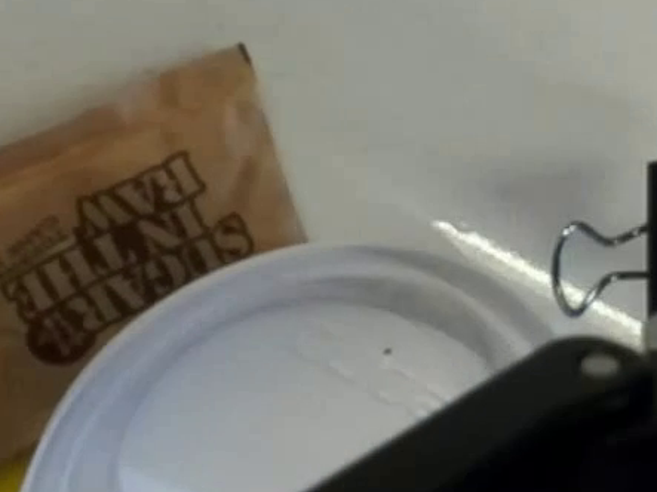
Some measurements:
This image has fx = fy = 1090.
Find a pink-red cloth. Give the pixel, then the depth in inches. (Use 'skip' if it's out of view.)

skip

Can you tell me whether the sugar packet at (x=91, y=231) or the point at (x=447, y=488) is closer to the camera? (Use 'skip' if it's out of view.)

the point at (x=447, y=488)

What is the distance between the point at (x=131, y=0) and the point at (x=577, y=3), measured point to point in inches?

2.9 inches

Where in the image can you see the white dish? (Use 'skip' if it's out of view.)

(x=261, y=440)

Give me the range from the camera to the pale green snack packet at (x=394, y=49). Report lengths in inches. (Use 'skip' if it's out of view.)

skip

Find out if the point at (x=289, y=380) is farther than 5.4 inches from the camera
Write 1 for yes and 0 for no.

1

